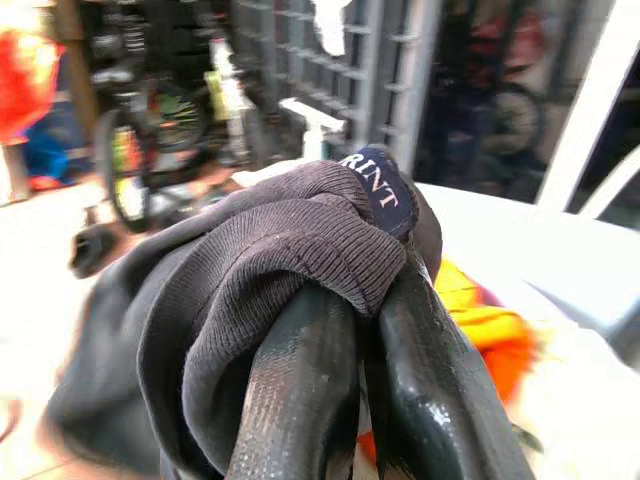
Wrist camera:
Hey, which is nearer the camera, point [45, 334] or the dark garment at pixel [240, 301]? the dark garment at pixel [240, 301]
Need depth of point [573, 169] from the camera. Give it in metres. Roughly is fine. 0.91 meters
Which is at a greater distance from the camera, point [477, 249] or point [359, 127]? point [359, 127]
